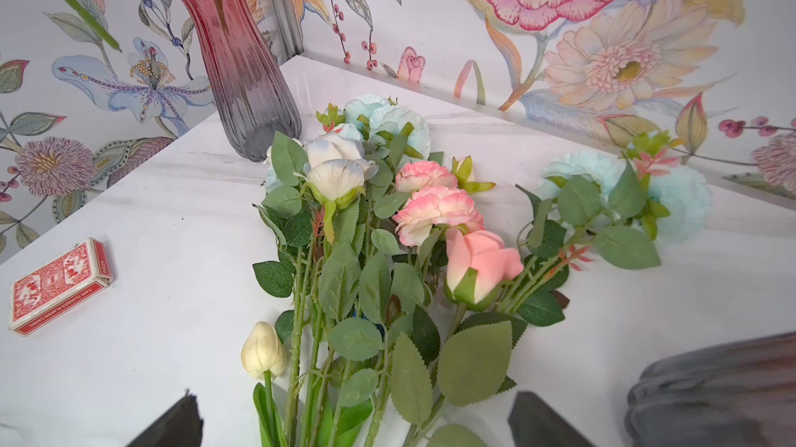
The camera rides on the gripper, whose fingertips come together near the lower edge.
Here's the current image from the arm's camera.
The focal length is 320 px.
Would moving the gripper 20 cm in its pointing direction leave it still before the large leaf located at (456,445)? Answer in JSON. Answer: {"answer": false}
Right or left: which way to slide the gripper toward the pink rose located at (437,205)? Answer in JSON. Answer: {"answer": "right"}
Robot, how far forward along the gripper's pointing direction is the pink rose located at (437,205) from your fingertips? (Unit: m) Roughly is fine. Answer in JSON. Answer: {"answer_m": 0.18}
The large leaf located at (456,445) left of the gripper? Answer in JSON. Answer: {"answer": false}
